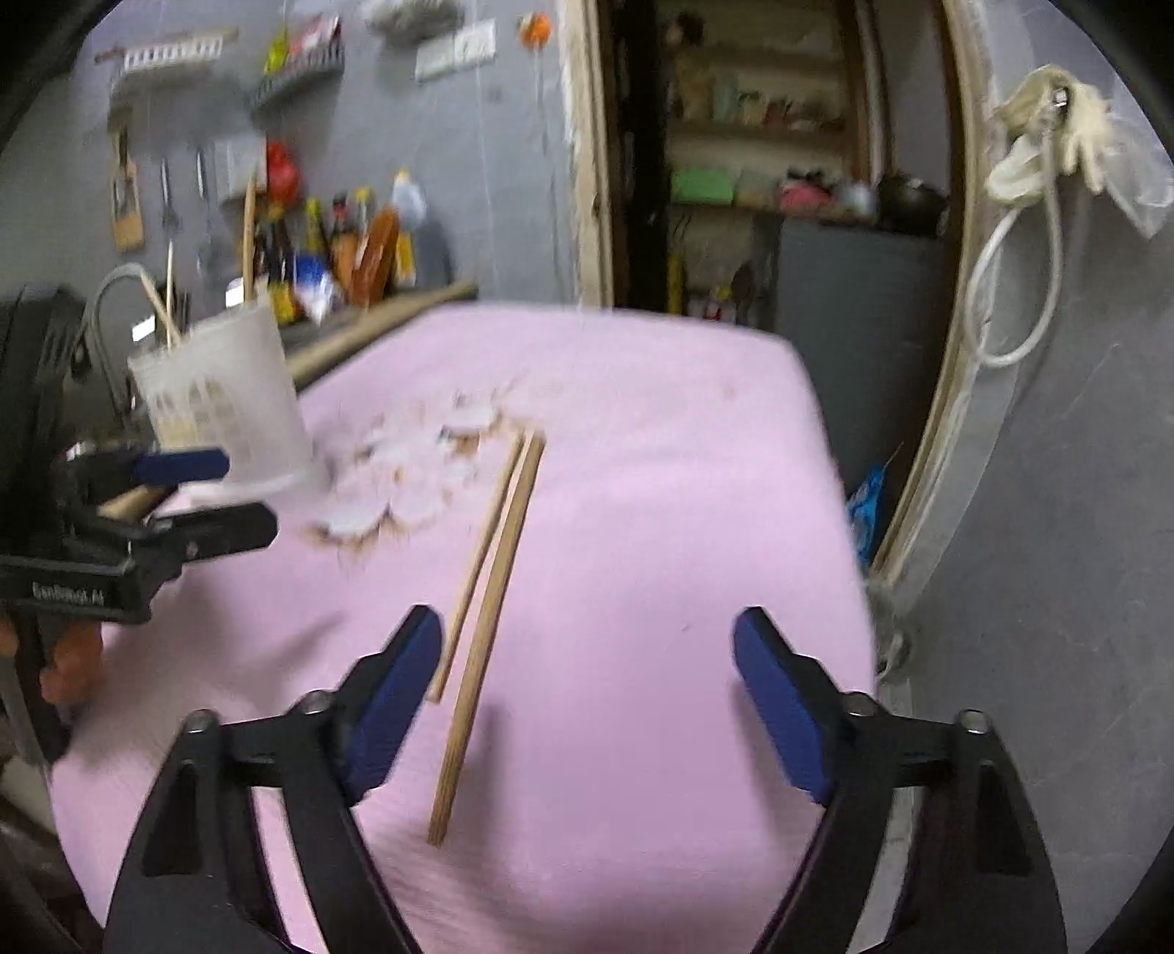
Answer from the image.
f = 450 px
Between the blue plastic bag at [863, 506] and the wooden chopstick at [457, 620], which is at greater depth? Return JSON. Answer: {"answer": "blue plastic bag"}
